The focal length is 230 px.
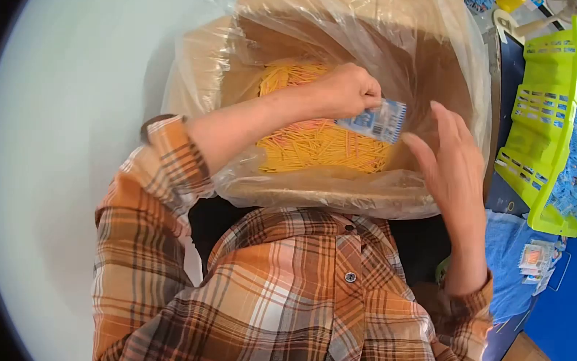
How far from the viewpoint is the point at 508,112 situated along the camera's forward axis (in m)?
0.254

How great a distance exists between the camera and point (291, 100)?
234 millimetres

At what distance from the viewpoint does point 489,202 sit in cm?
29.4

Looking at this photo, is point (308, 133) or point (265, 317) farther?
point (308, 133)

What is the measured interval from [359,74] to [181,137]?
21.0 centimetres

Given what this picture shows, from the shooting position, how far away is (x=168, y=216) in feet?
0.641

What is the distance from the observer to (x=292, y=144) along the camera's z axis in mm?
499

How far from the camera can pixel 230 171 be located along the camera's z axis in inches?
11.85

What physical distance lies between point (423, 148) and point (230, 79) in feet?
0.882

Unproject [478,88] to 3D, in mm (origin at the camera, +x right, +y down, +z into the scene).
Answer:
(247, -125, 197)

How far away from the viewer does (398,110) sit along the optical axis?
0.279 metres

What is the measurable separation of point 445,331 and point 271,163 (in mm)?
470

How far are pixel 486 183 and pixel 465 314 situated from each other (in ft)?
0.753

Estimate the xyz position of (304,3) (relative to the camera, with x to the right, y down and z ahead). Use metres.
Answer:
(0.011, -0.244, 0.237)

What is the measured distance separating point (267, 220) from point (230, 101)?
0.184 m

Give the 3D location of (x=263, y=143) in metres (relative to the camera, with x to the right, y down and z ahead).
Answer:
(-0.060, -0.084, 0.511)

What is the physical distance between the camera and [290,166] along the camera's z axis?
1.637ft

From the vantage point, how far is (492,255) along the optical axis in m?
0.308

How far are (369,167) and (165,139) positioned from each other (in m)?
0.432
